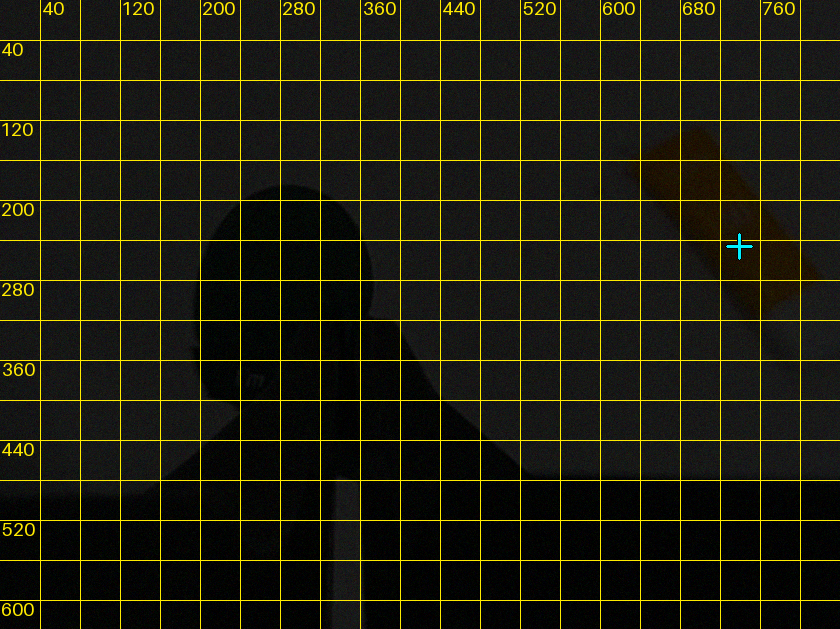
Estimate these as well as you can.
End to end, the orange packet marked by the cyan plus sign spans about 0.116 m.
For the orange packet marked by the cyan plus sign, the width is 0.039 m.
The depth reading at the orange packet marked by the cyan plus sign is 0.402 m.
